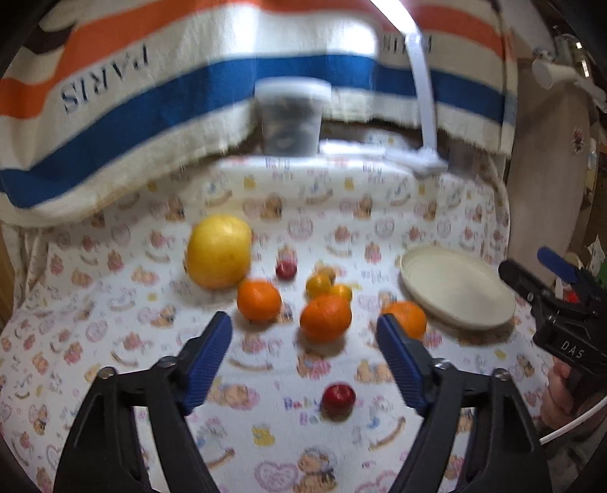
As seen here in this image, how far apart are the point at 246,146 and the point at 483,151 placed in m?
0.49

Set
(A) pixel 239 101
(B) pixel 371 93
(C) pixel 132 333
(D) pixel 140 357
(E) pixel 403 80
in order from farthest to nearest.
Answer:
(E) pixel 403 80 > (B) pixel 371 93 > (A) pixel 239 101 > (C) pixel 132 333 > (D) pixel 140 357

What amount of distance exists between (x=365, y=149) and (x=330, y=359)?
31.2cm

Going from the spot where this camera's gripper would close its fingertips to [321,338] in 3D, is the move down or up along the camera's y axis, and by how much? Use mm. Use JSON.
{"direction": "down", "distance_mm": 41}

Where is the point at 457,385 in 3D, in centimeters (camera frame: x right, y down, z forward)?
(5.1, 4.4, 5.5)

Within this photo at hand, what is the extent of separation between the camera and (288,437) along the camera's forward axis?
13.1 cm

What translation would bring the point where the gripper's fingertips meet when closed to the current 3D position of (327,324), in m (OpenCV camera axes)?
(0.022, 0.027, 0.063)

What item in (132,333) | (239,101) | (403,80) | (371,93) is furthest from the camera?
(403,80)

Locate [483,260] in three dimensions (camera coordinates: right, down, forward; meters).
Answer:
(0.389, 0.016, 0.388)

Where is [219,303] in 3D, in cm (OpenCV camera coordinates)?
(-9.6, 5.8, 25.4)

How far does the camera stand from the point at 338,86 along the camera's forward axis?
27.4 centimetres

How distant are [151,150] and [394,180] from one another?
32.4cm

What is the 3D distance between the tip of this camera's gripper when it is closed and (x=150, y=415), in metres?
0.10

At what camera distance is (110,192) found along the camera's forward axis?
0.627 feet

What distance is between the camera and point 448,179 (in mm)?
335

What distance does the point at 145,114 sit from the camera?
0.18 meters

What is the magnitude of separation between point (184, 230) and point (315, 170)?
19.2 centimetres

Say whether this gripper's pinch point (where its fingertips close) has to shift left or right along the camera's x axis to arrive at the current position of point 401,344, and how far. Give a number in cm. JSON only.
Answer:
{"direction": "right", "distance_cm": 4.1}

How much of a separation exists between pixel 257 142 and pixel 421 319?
1.017 feet

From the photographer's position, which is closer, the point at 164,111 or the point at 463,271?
the point at 164,111

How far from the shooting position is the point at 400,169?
31.3 centimetres

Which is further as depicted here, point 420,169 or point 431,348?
point 420,169

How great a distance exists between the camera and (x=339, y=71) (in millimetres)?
259

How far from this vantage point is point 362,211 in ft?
1.08

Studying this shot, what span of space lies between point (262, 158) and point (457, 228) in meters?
0.36

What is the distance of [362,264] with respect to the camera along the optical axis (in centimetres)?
34.0

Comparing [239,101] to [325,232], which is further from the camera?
[325,232]
